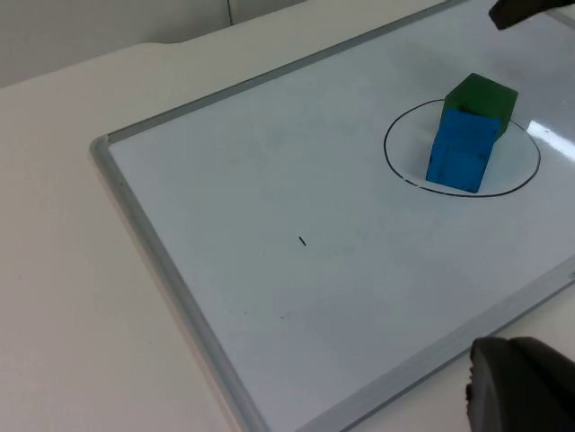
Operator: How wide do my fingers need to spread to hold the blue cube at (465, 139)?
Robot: around 4.8 cm
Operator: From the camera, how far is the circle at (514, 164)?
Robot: around 53.3 cm
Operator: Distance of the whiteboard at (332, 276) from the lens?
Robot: around 45.9 cm
